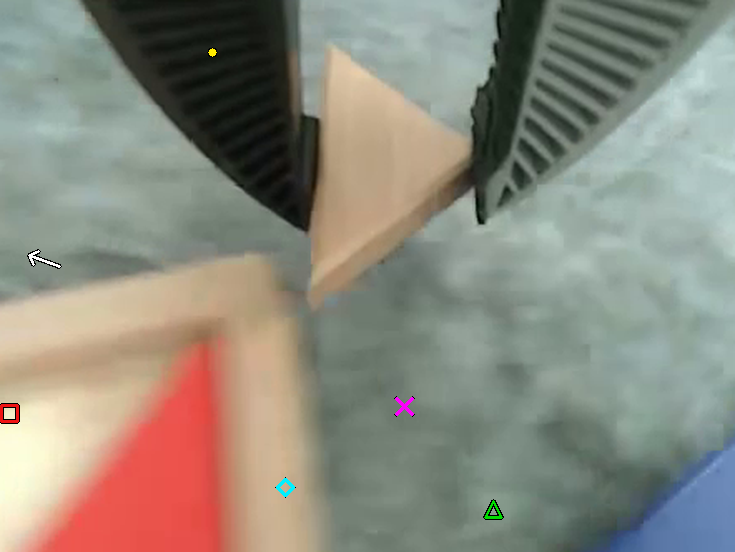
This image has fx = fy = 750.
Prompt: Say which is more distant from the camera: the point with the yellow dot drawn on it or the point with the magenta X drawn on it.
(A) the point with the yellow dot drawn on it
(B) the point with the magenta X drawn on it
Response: B

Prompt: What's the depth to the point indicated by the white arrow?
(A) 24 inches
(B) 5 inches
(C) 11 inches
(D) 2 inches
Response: B

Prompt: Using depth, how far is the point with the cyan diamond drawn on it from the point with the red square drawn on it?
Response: 2 inches

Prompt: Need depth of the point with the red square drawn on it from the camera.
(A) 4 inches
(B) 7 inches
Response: A

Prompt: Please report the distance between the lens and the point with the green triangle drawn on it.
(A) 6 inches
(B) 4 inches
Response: B

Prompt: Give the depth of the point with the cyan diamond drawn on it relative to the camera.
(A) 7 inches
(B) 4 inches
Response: B

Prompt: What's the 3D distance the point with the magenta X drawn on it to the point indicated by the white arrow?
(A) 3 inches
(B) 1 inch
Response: A

